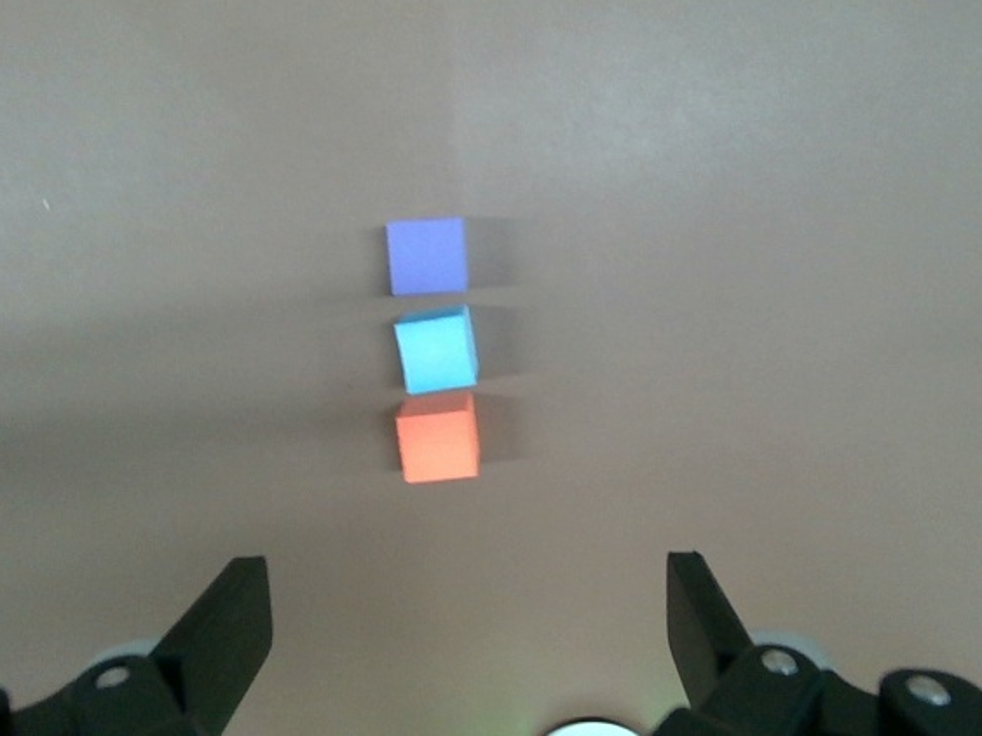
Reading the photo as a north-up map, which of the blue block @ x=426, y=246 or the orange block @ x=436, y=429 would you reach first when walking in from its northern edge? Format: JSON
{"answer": "the blue block"}

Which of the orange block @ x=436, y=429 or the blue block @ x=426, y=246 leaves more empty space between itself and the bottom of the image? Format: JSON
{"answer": "the blue block"}

